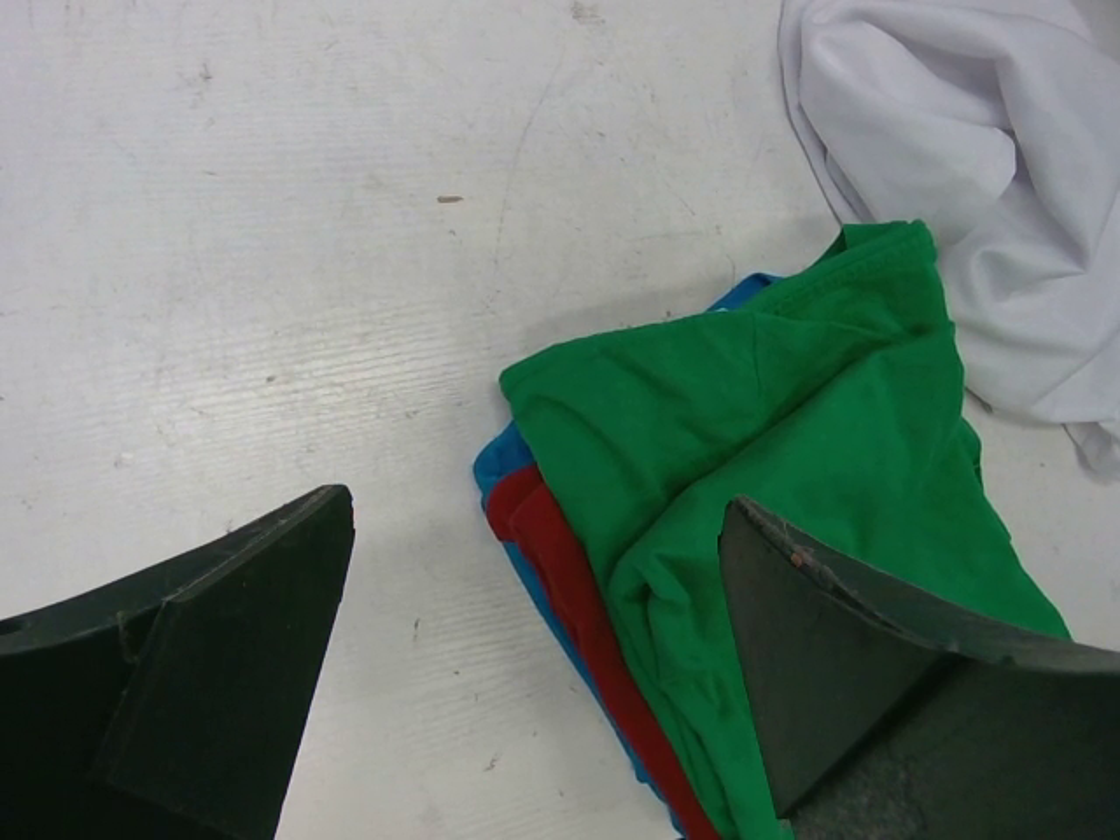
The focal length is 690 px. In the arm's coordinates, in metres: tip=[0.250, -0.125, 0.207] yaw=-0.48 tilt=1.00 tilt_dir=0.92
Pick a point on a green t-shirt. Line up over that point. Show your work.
Green t-shirt: pixel (807, 401)
Spot straight below the gripper: (450, 497)
Gap right in the picture ≈ 0.145 m
Gap up in the picture ≈ 0.043 m
Picture right, in the arm's axes = (cos(yaw), sin(yaw)) = (cos(-0.48), sin(-0.48)) = (0.887, -0.462)
Picture up, in the arm's axes = (-sin(yaw), cos(yaw)) = (0.462, 0.887)
Move = gap right × picture right + gap up × picture up = 0.145 × (0.887, -0.462) + 0.043 × (0.462, 0.887) = (0.148, -0.029) m
Goal = tip + move = (0.250, -0.125) + (0.148, -0.029) = (0.398, -0.154) m
Length of the move = √(0.148² + (-0.029)²) = 0.151 m
Already lined up (within 0.02 m)? 0.151 ≥ 0.02, so no
